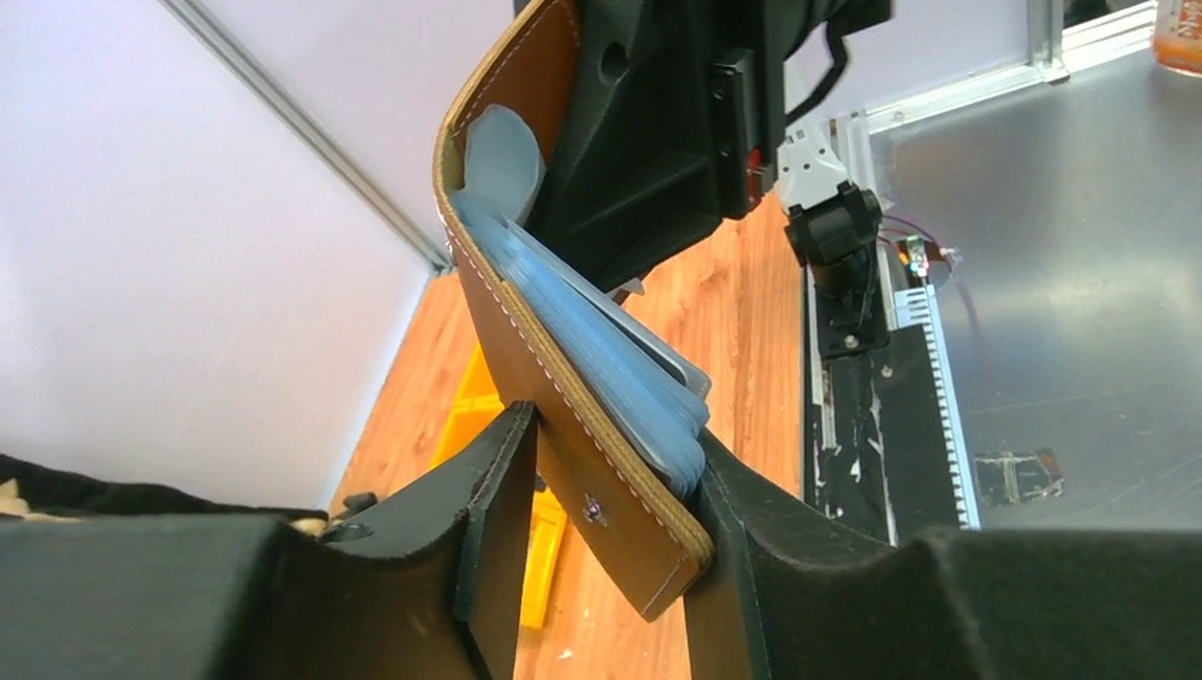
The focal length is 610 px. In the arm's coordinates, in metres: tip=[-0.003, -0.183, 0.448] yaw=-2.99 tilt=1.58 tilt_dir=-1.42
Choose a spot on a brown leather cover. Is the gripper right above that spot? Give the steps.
Brown leather cover: at (648, 541)
Spot straight below the gripper: (609, 422)
Error right in the image: about 0.020 m
Error up in the image: about -0.041 m
Image right, in the arm's axes = (cos(yaw), sin(yaw)) = (cos(-2.99), sin(-2.99)) = (-0.989, -0.151)
Image up, in the arm's axes = (-sin(yaw), cos(yaw)) = (0.151, -0.989)
Move = error right * image right + error up * image up = 0.020 * (-0.989, -0.151) + (-0.041) * (0.151, -0.989) = (-0.026, 0.038) m
Target = tip + move = (-0.003, -0.183) + (-0.026, 0.038) = (-0.029, -0.145) m
Distance to move = sqrt((-0.026)^2 + 0.038^2) = 0.046 m
Lined up (within 0.02 m)? 0.046 >= 0.02, so no
